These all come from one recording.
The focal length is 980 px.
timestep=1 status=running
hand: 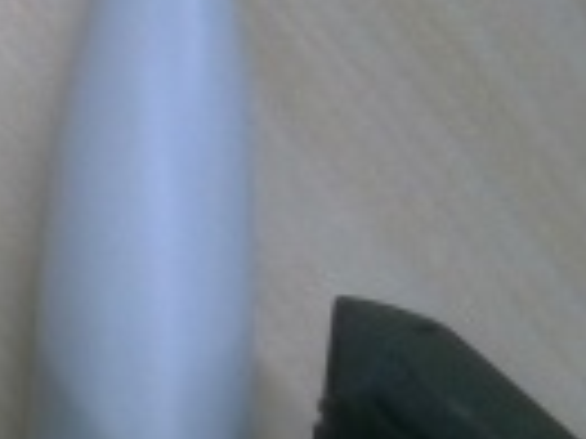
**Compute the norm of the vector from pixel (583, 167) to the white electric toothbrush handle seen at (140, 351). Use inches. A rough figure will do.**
3 in

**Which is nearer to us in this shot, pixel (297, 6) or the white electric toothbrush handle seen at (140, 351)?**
the white electric toothbrush handle seen at (140, 351)

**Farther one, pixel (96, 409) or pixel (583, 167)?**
pixel (583, 167)

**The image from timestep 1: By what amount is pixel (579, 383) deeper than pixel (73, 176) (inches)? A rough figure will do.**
2 in

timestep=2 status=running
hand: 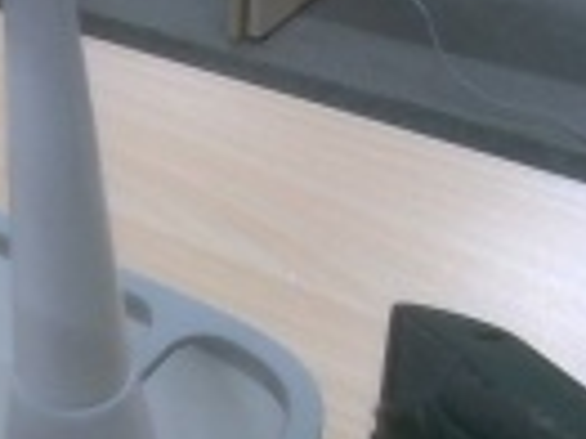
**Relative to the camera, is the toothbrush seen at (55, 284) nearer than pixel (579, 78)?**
yep

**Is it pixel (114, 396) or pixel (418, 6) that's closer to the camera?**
pixel (114, 396)

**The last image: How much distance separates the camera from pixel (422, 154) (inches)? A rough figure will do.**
18 in

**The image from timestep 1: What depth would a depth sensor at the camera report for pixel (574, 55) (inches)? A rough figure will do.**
6 in

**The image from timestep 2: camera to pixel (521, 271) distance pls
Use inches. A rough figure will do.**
15 in

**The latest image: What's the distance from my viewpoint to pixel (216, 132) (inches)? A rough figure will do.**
18 in

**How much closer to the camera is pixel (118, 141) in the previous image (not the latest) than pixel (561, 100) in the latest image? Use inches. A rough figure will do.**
66 in

